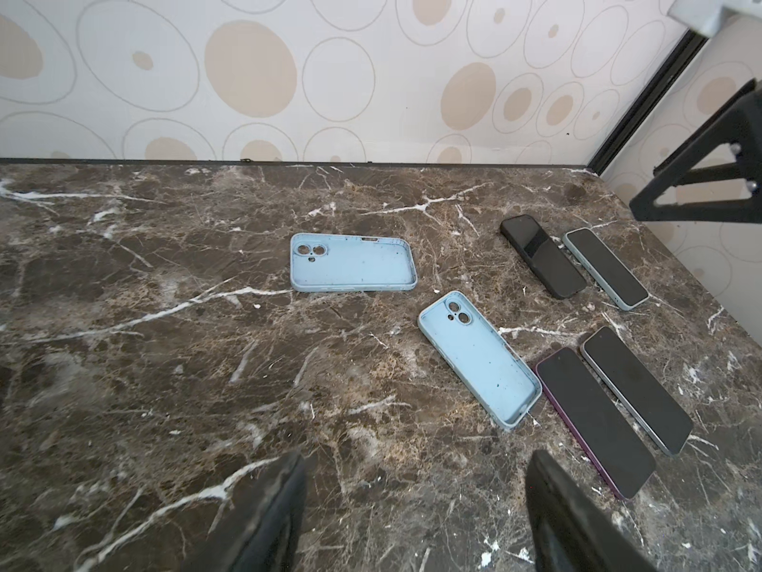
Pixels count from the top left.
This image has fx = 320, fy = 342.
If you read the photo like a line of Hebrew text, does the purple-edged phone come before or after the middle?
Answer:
before
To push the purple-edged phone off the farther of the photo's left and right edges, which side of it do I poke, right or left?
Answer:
right
